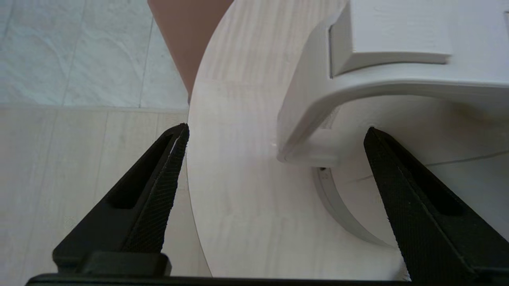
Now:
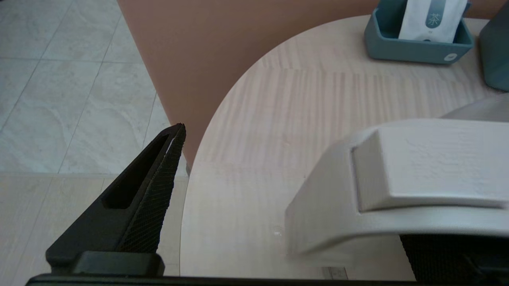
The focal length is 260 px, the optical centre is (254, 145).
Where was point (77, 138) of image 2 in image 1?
[75, 70]
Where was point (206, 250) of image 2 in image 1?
[209, 158]
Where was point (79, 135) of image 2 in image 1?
[77, 66]
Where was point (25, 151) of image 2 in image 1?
[25, 83]
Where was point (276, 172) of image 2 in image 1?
[275, 90]
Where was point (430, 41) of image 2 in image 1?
out of view
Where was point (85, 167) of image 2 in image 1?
[88, 99]
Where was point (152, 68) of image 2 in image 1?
out of view
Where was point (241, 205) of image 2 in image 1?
[241, 120]
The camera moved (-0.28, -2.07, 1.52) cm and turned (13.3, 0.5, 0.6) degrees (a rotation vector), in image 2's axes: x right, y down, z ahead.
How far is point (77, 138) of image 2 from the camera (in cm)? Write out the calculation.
Same point in image 1: (75, 70)
Lens distortion: small
With the camera's turn undone = (75, 70) rotated by (-13.3, -0.5, -0.6) degrees = (78, 134)
Shift in y = 134 - 138 = -4 px, too small to triangulate
Depth by eye ~ 110.6 cm
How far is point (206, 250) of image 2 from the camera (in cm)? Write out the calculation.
Same point in image 1: (209, 158)
Lens distortion: small
With the camera's turn undone = (209, 158) rotated by (-13.3, -0.5, -0.6) degrees = (205, 221)
Shift in y = 221 - 250 = -29 px
Pixels from centre = 221 - 145 = 76 px
Depth = (focal length * move down - pixels from centre * move ahead) / shift = (260 * (-2.07) - 76 * 1.52) / (-29) = (-538.2 - 115.52) / (-29) = -653.72 / (-29) = 22.5 cm
